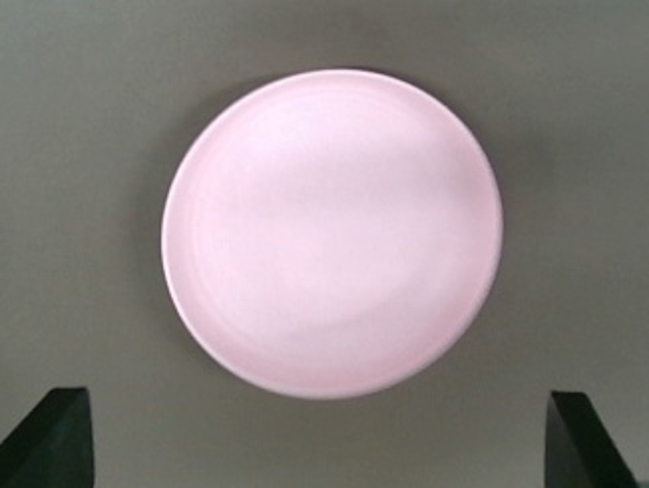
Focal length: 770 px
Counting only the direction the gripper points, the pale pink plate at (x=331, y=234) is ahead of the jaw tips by 0.307 metres.
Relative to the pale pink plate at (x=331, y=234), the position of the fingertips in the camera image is lower.
